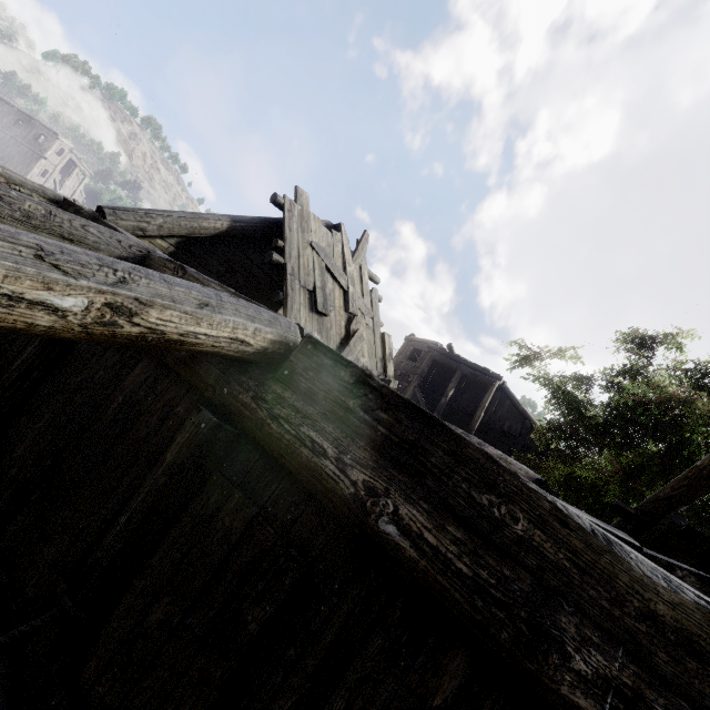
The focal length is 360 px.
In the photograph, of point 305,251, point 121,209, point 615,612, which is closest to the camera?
point 615,612

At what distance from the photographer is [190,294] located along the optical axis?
1.97 m

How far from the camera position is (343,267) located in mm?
8648

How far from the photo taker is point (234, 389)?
2.53 metres

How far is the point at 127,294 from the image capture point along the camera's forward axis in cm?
163

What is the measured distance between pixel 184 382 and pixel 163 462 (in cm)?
63

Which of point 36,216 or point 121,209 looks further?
point 121,209

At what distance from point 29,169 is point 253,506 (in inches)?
1997

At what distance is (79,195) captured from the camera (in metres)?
46.7

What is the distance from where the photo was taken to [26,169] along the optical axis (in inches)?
1414

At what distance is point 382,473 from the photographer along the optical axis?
211 centimetres

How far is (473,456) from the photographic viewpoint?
2.05 meters

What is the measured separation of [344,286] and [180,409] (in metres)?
5.99

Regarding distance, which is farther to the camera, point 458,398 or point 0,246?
point 458,398

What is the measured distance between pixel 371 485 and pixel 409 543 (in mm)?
357

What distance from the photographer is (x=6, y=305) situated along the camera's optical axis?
129cm

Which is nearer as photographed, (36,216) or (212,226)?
(36,216)

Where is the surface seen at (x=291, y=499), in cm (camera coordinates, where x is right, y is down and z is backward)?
(-41, 94, -230)

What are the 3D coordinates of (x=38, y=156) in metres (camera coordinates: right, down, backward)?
(-32.31, -20.20, -36.22)

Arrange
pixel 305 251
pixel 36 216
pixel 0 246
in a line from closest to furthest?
pixel 0 246
pixel 36 216
pixel 305 251

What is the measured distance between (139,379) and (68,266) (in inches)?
74.2

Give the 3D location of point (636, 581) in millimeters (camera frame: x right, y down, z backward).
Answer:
(1290, 1041, -1629)

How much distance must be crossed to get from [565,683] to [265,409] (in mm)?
2032
